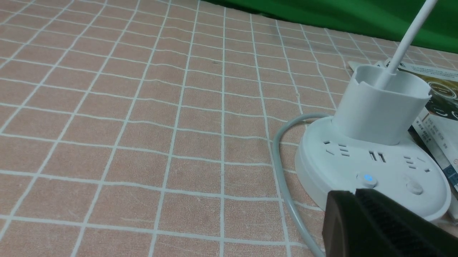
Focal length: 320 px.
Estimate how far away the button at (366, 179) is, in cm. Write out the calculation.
Actual size ≈ 1.5 cm
Endpoints: (360, 173), (374, 186)
Size in the image = √((374 − 360)² + (186 − 173)²) = 19 px
Depth = focal length × actual size ÷ size in the image = 320 × 1.5 ÷ 19 = 25.3 cm
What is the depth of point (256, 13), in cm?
62.7
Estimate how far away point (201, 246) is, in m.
0.241
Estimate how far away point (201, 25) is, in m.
0.552
